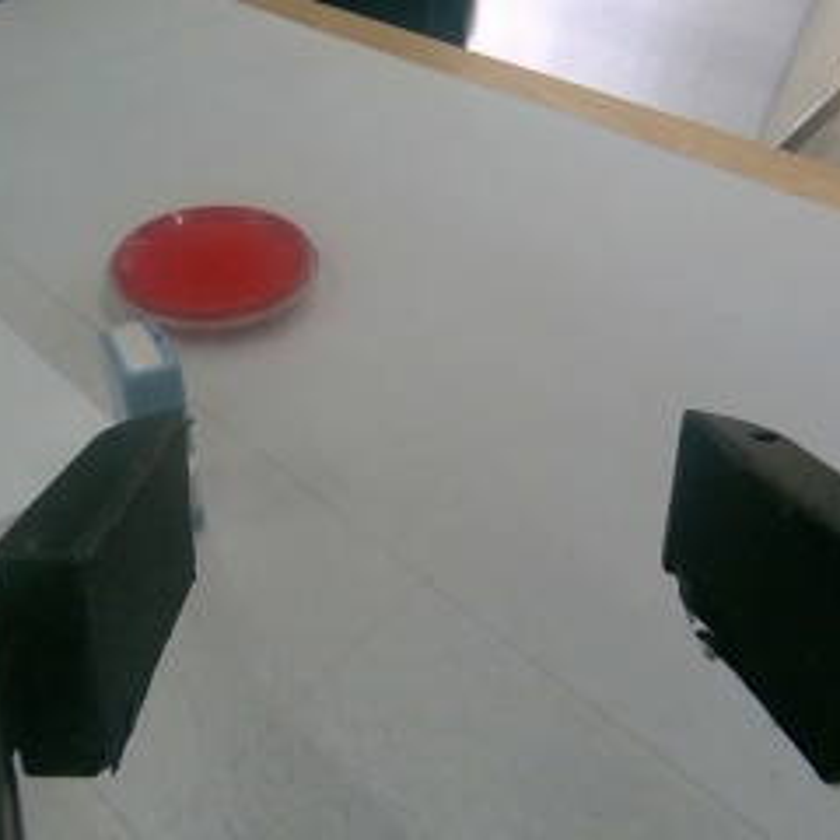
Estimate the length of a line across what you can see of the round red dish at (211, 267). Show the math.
True span ≈ 7.6 cm
Edge pixels: (113, 267), (313, 267)
Span in the image = 313 - 113 = 200 px
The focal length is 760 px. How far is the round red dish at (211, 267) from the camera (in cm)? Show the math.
Depth = focal length × true span / span in the image = 760 × 7.6 / 200 = 28.9 cm
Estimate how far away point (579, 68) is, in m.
1.656
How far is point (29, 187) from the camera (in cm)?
36.0
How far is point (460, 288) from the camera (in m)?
0.306
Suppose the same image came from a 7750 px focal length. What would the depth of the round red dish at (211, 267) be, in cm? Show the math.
Depth = focal length × true span / span in the image = 7750 × 7.6 / 200 = 294.5 cm
